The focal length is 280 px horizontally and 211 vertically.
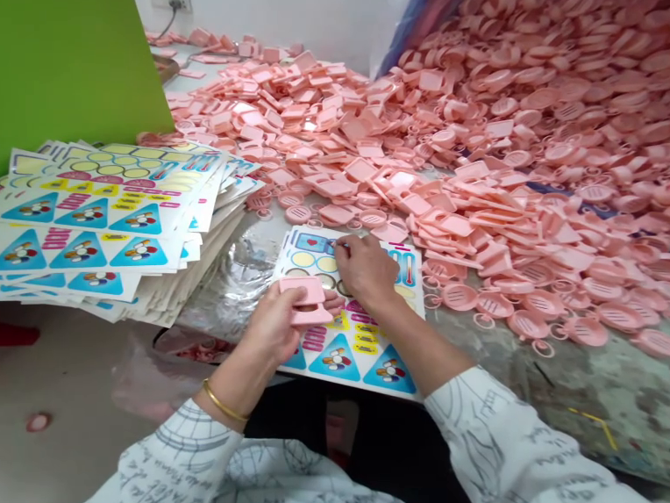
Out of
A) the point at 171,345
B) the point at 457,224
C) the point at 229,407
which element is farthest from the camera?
the point at 171,345

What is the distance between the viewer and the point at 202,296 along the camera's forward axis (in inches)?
14.69

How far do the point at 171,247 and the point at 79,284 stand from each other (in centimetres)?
10.8

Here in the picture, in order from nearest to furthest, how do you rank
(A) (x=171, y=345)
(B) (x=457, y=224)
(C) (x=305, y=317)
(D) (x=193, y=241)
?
1. (D) (x=193, y=241)
2. (C) (x=305, y=317)
3. (B) (x=457, y=224)
4. (A) (x=171, y=345)

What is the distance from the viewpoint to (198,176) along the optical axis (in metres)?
0.39

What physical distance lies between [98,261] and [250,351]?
8.18 inches

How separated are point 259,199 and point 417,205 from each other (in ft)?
0.95

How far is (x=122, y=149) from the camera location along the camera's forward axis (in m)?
0.41

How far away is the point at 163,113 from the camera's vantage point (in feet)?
1.62

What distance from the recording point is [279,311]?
30.6cm

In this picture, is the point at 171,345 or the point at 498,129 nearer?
the point at 498,129

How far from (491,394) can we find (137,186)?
0.50 metres

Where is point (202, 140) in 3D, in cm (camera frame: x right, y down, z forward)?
(-27.4, -30.5, 52.0)

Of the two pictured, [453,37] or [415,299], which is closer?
[415,299]

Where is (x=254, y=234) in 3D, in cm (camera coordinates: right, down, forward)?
(-13.6, -3.8, 45.4)

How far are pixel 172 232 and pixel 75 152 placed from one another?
28.5 cm

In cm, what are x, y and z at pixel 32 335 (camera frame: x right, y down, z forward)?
(-97.4, 36.6, 79.2)

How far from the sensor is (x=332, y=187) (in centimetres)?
50.3

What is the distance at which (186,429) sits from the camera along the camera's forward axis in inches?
9.07

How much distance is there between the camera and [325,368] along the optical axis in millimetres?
354

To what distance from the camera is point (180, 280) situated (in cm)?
34.0

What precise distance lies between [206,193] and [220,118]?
15.13 inches

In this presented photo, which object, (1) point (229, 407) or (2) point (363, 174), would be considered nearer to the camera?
(1) point (229, 407)
